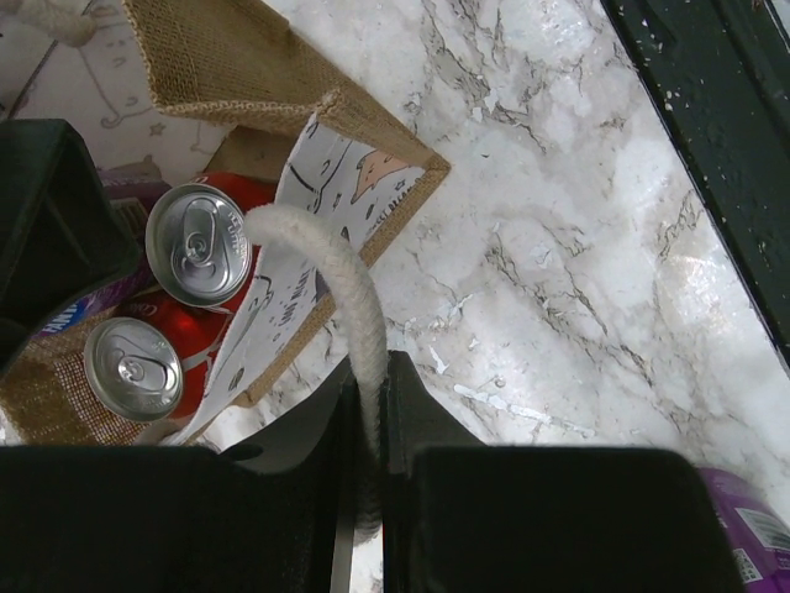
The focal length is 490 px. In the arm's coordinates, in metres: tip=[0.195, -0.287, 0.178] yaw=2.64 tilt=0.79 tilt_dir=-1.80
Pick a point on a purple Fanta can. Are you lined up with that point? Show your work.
Purple Fanta can: pixel (758, 536)
Going straight down, the gripper lands at: (456, 302)
Offset right in the picture ≈ 0.148 m
Offset up in the picture ≈ -0.096 m
Picture right, in the arm's axes = (cos(yaw), sin(yaw)) = (cos(2.64), sin(2.64)) = (-0.877, 0.481)
Picture up, in the arm's axes = (-sin(yaw), cos(yaw)) = (-0.481, -0.877)
Move = offset right * picture right + offset up * picture up = 0.148 * (-0.877, 0.481) + (-0.096) * (-0.481, -0.877) = (-0.084, 0.155) m
Goal = tip + move = (0.195, -0.287) + (-0.084, 0.155) = (0.111, -0.132) m
Length of the move = sqrt((-0.084)^2 + 0.155^2) = 0.176 m
Lined up (within 0.02 m)? 0.176 >= 0.02, so no
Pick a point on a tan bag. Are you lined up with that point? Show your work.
Tan bag: pixel (226, 61)
Going straight down, the gripper lands at: (456, 302)
Offset right in the picture ≈ -0.078 m
Offset up in the picture ≈ 0.113 m
Picture right, in the arm's axes = (cos(yaw), sin(yaw)) = (cos(2.64), sin(2.64)) = (-0.877, 0.481)
Picture up, in the arm's axes = (-sin(yaw), cos(yaw)) = (-0.481, -0.877)
Move = offset right * picture right + offset up * picture up = -0.078 * (-0.877, 0.481) + 0.113 * (-0.481, -0.877) = (0.014, -0.137) m
Goal = tip + move = (0.195, -0.287) + (0.014, -0.137) = (0.209, -0.424) m
Length of the move = sqrt(0.014^2 + (-0.137)^2) = 0.138 m
Lined up (within 0.02 m)? 0.138 >= 0.02, so no
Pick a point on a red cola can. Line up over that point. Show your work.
Red cola can: pixel (201, 253)
Going straight down, the gripper lands at: (456, 302)
Offset right in the picture ≈ -0.093 m
Offset up in the picture ≈ 0.033 m
Picture right, in the arm's axes = (cos(yaw), sin(yaw)) = (cos(2.64), sin(2.64)) = (-0.877, 0.481)
Picture up, in the arm's axes = (-sin(yaw), cos(yaw)) = (-0.481, -0.877)
Move = offset right * picture right + offset up * picture up = -0.093 * (-0.877, 0.481) + 0.033 * (-0.481, -0.877) = (0.066, -0.074) m
Goal = tip + move = (0.195, -0.287) + (0.066, -0.074) = (0.261, -0.361) m
Length of the move = sqrt(0.066^2 + (-0.074)^2) = 0.099 m
Lined up before moving (within 0.02 m)? 0.099 >= 0.02, so no
